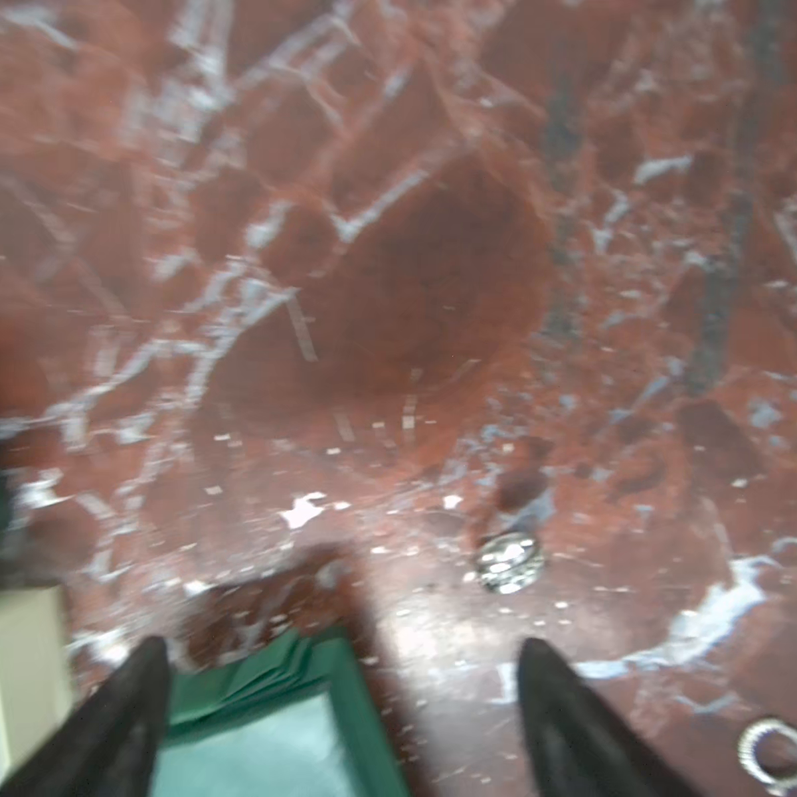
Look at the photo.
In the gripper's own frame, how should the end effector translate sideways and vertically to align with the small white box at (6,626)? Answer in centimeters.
Left: 11.7 centimeters and down: 4.9 centimeters
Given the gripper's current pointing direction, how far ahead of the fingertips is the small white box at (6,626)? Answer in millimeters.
44 millimeters
